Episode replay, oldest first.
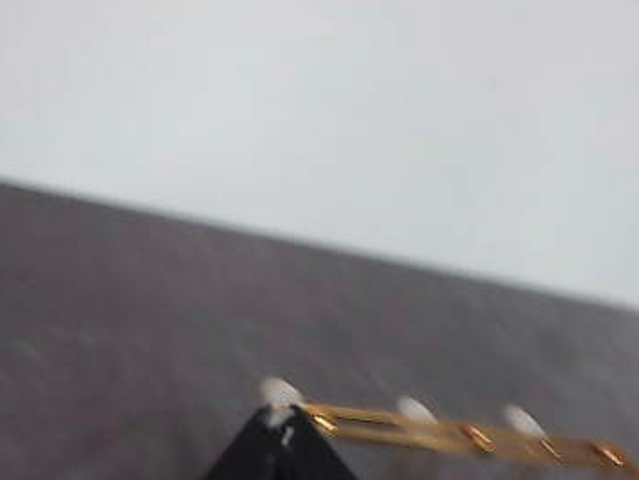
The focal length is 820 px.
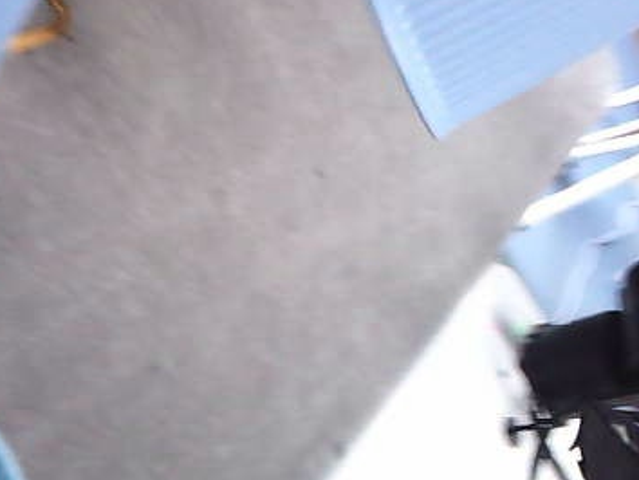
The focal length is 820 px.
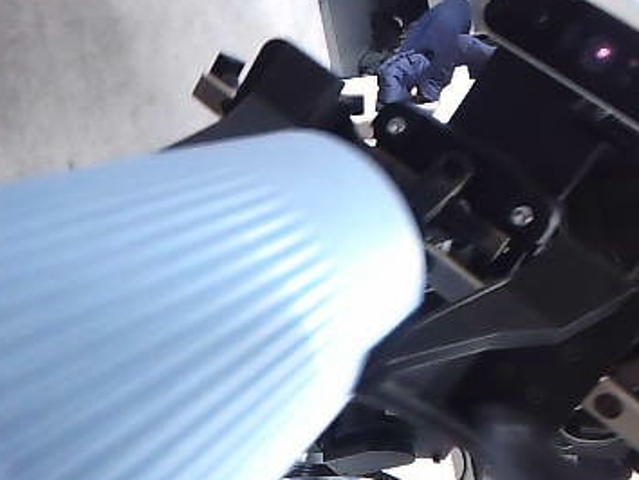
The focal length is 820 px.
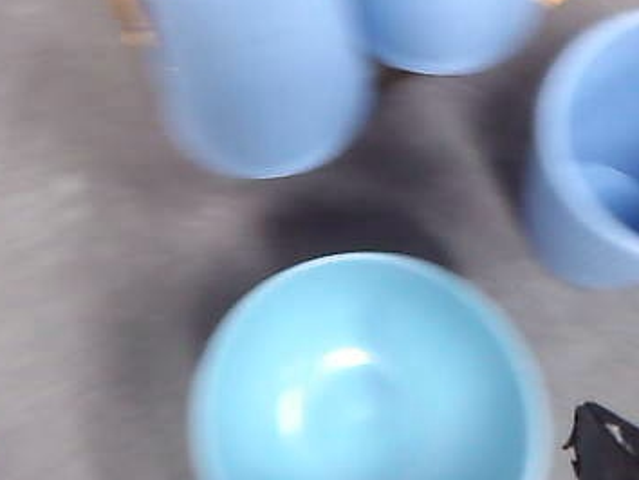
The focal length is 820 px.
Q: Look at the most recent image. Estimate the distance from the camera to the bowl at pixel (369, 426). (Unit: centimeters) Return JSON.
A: {"answer_cm": 31.0}
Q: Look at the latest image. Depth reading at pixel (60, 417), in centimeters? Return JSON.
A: {"answer_cm": 30.3}
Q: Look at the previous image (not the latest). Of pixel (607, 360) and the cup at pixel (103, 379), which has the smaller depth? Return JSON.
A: {"answer": "cup at pixel (103, 379)"}
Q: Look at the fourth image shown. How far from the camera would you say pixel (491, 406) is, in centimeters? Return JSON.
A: {"answer_cm": 28.5}
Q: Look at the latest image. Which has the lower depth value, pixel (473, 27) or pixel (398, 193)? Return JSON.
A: {"answer": "pixel (473, 27)"}
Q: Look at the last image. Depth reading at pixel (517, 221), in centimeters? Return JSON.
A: {"answer_cm": 34.5}
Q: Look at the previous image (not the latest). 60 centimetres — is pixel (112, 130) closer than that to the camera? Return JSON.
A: {"answer": true}
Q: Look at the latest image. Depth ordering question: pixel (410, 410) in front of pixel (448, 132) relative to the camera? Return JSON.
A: {"answer": true}
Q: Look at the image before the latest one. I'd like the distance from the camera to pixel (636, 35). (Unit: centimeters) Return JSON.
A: {"answer_cm": 21.0}
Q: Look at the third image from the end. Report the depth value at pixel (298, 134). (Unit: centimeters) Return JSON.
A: {"answer_cm": 49.6}
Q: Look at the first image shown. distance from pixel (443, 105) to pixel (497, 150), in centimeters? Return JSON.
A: {"answer_cm": 7.9}
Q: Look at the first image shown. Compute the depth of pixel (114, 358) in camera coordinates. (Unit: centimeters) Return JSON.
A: {"answer_cm": 47.9}
